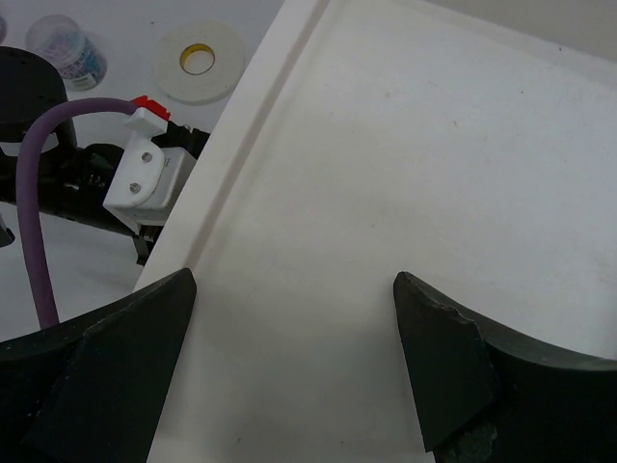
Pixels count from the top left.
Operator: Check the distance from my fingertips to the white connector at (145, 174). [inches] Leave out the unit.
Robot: 4.5
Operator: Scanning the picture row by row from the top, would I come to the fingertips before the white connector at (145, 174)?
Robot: no
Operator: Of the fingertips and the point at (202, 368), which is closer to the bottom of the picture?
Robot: the point at (202, 368)
